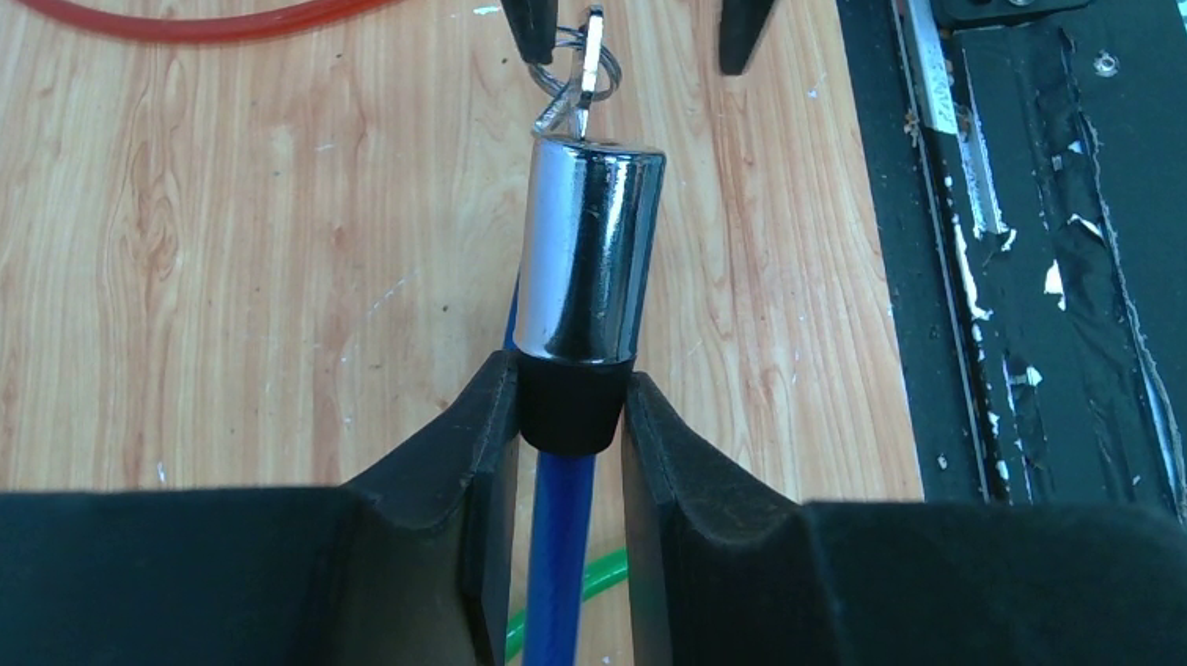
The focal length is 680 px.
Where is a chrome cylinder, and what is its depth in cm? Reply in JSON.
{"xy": [593, 198], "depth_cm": 11.6}
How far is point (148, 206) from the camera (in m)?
0.363
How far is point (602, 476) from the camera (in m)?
0.303
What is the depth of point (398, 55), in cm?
36.4
